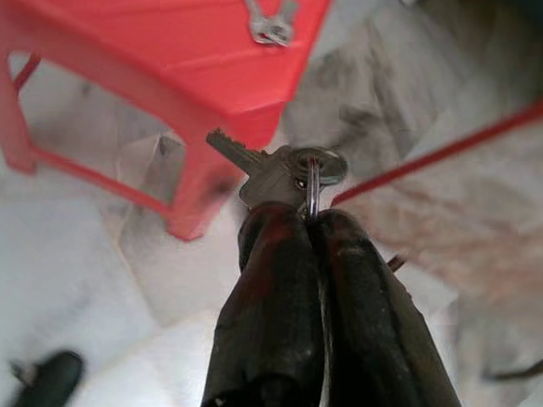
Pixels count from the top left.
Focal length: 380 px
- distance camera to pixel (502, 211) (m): 0.360
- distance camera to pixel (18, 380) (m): 0.573
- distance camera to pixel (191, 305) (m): 0.686
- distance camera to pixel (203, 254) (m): 0.710
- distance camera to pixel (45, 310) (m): 0.601
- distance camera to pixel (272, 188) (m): 0.113
